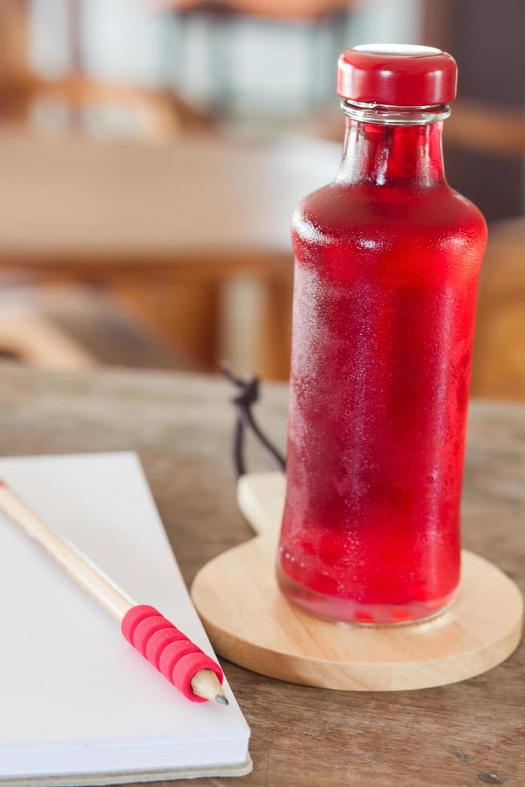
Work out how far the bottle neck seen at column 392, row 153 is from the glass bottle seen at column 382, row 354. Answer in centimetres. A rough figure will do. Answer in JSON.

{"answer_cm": 6}

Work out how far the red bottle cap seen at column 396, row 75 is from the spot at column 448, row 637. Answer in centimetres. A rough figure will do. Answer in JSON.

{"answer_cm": 19}

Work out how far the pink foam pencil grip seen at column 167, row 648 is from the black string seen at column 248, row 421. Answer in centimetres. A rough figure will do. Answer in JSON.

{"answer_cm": 21}

